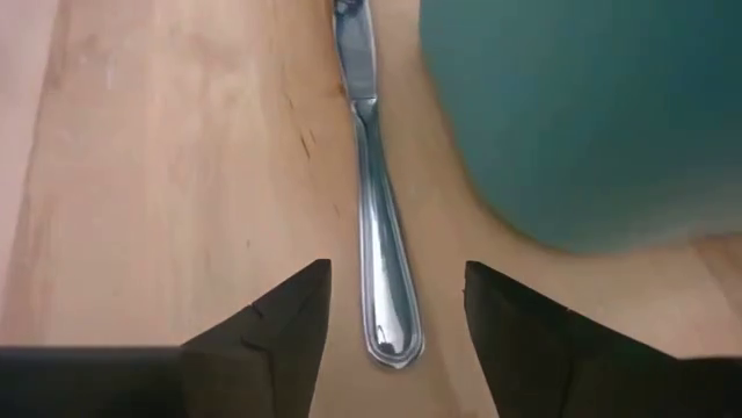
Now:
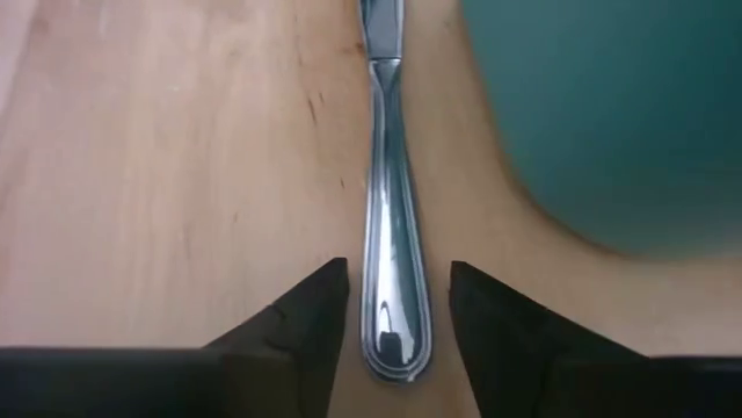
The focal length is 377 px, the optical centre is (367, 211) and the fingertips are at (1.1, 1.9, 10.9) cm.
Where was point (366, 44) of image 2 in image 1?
[347, 86]
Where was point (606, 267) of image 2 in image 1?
[558, 266]
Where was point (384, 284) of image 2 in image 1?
[379, 291]
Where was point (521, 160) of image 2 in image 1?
[486, 178]
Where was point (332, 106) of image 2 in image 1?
[321, 142]
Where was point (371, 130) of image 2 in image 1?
[357, 161]
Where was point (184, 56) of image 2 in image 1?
[187, 103]
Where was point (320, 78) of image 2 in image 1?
[309, 118]
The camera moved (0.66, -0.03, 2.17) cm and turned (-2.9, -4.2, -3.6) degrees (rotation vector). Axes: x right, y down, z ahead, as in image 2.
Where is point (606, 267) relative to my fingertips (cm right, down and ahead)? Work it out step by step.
Match in image 1: (558, 266)
Lens distortion: small, but the shift is too small to rely on once the turn is undone
Estimated depth ≈ 11.1 cm
Right of the camera ≈ 7.2 cm
Down from the camera ≈ 1.7 cm
Offset = (right, down, depth) − fingertips = (7.2, 1.7, 11.1) − (1.1, 1.9, 10.9) = (6.1, -0.2, 0.2) cm
Between the fingers? no
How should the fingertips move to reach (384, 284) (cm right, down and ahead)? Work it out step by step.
Match in image 1: (379, 291)
Lens distortion: small
Corrected for the turn = (379, 291) rotated by (2.9, 4.2, 3.6) degrees = (402, 273)
Disparity in x = 402 − 384 = 18 px
Pixels from centre = 402 − 367 = 35 px
Depth = (focal length × move right − pixels from centre × move ahead) ÷ disparity = (377 × 0.66 − 35 × 2.17) ÷ 18 = (248.82 − 75.95) ÷ 18 = 172.87 ÷ 18 = 9.6 cm
Right of the camera = (x − centre x) × depth ÷ focal length = (384 − 367) × 9.6 ÷ 377 = 0.4 cm
Down from the camera = (y − centre y) × depth ÷ focal length = (284 − 211) × 9.6 ÷ 377 = 1.9 cm
Offset = (right, down, depth) − fingertips = (0.4, 1.9, 9.6) − (1.1, 1.9, 10.9) = (-0.7, 0.0, -1.3) cm
Between the fingers? yes
